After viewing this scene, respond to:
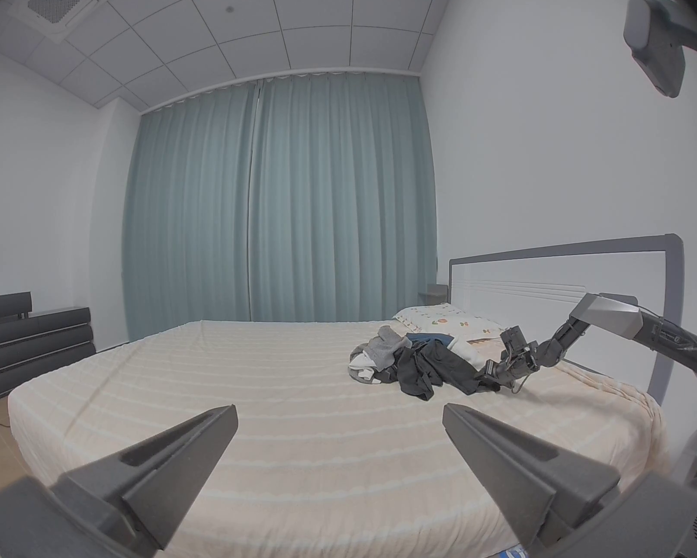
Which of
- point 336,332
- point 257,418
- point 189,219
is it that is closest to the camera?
point 257,418

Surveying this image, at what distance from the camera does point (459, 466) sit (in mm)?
294

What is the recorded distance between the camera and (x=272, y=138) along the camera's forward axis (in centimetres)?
190.7

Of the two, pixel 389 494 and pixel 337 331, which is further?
pixel 337 331

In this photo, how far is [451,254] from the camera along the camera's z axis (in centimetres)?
169.1

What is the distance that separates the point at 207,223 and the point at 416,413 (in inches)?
88.31

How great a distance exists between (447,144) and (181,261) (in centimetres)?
263.5

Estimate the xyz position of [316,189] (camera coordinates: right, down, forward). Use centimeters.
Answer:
(-28.3, -79.7, 193.1)

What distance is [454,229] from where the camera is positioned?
1.635 metres

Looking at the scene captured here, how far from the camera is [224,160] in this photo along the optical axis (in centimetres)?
188.7

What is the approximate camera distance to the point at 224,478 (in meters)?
0.257

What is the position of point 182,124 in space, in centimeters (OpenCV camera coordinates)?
(-180.9, -177.3, 186.3)

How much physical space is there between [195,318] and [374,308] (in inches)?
68.01

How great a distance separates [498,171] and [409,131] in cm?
123.8

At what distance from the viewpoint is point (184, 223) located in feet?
6.173

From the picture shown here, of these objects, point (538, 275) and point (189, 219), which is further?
point (189, 219)

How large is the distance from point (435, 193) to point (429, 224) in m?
0.300

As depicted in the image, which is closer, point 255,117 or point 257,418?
point 257,418

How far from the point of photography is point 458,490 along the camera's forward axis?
9.53 inches

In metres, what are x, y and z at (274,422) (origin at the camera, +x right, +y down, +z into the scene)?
(-0.171, 0.329, 0.439)

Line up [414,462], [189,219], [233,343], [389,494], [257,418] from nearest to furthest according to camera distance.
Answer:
[389,494]
[414,462]
[257,418]
[233,343]
[189,219]

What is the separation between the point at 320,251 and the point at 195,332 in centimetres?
117.3

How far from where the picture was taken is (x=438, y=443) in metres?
0.364
